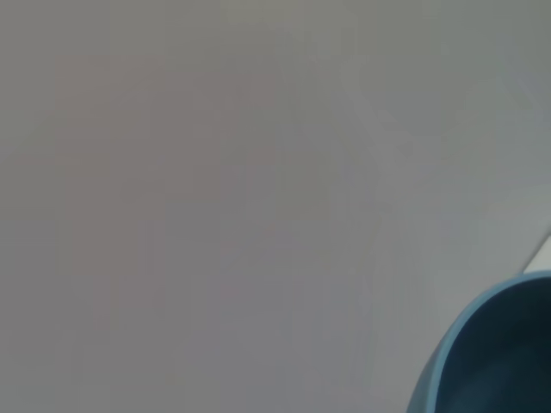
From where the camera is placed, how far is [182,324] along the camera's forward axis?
277 mm

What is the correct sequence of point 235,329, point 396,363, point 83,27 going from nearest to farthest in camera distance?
1. point 83,27
2. point 235,329
3. point 396,363

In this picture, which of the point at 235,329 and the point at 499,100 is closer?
the point at 235,329

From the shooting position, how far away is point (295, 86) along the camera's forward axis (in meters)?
0.32

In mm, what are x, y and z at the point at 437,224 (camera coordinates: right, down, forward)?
(136, 13, 428)

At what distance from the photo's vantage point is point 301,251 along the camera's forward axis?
13.03 inches

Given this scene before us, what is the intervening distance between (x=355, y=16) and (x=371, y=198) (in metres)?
0.12

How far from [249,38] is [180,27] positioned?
0.145ft

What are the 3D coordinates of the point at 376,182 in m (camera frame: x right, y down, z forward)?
(0.076, -0.019, 0.374)

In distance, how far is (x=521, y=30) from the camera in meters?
0.48

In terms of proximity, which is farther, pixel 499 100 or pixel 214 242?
pixel 499 100

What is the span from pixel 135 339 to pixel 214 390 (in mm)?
58

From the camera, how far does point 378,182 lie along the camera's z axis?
0.38m

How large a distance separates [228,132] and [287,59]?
6.3cm

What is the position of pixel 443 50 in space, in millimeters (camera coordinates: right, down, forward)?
(136, -124, 414)

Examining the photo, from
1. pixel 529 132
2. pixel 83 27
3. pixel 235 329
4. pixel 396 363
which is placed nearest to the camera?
pixel 83 27

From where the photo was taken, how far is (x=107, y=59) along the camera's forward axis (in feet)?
0.81

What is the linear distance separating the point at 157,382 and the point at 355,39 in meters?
0.25

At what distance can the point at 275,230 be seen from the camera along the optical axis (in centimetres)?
31.6

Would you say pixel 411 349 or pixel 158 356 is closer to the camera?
pixel 158 356

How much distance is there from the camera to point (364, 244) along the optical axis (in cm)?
37.0

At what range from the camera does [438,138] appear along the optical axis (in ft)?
1.37

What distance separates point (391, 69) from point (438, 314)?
0.20 meters
